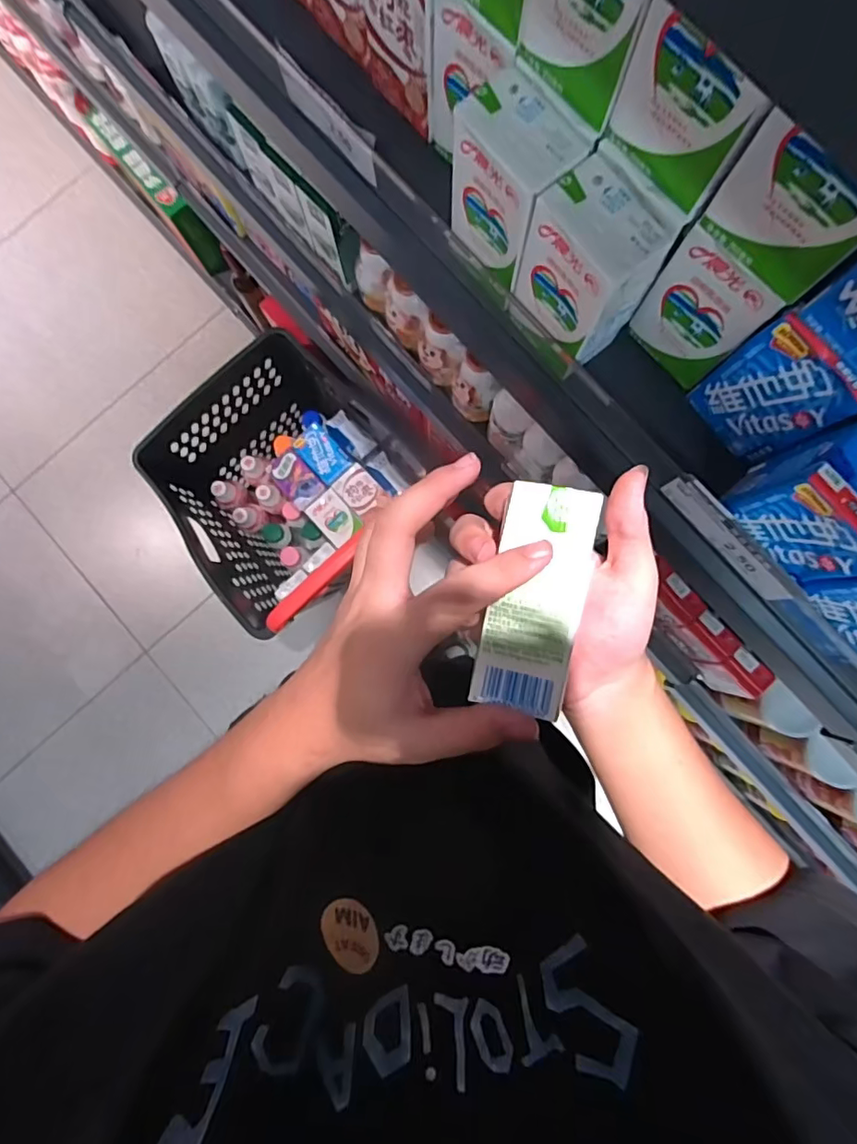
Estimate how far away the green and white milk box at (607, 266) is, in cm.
32.1
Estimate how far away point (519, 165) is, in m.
0.299
